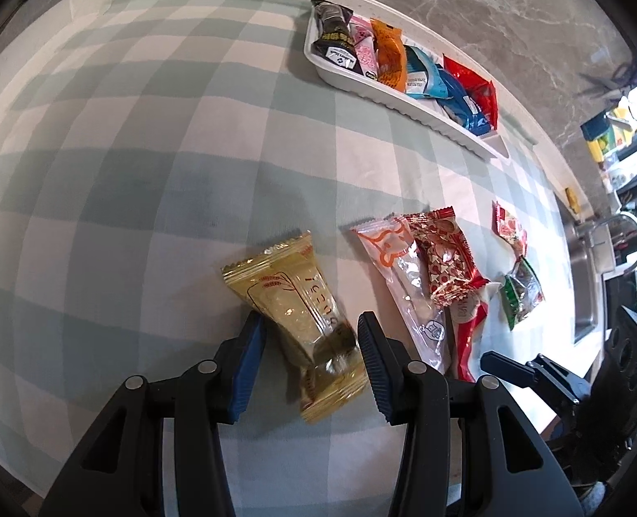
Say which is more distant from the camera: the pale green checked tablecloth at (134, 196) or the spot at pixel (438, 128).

spot at pixel (438, 128)

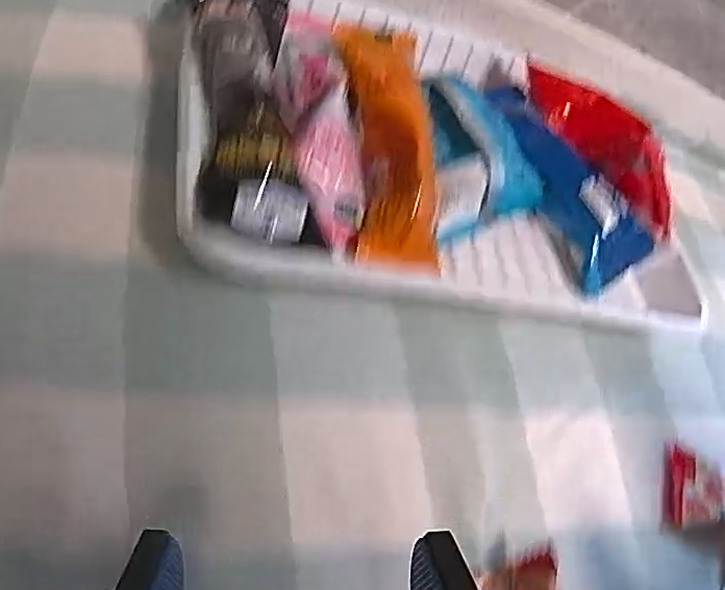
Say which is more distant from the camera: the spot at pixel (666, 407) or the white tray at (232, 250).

spot at pixel (666, 407)

